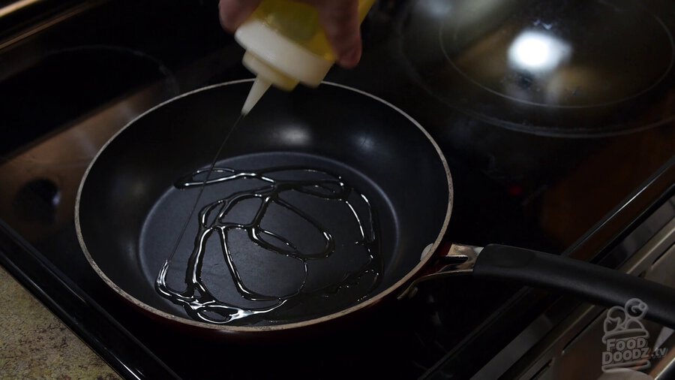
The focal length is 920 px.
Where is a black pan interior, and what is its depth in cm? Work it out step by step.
Position in the image: (262, 157)
Endpoints: (79, 208), (448, 190)
Size in pixels = √((448 - 79)² + (208 - 190)²) = 369 px
Physical size ≈ 29.7 cm
Distance from the camera = focal length · physical size / size in pixels = 920 · 29.7 / 369 = 74.0 cm
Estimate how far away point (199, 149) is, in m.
0.79
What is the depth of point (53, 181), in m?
0.73
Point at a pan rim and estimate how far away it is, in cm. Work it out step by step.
Position in the image: (267, 327)
Endpoints: (78, 240), (447, 219)
Size in pixels = √((447 - 78)² + (240 - 219)²) = 370 px
Physical size ≈ 23.5 cm
Distance from the camera = focal length · physical size / size in pixels = 920 · 23.5 / 370 = 58.4 cm
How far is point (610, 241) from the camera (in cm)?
64.5
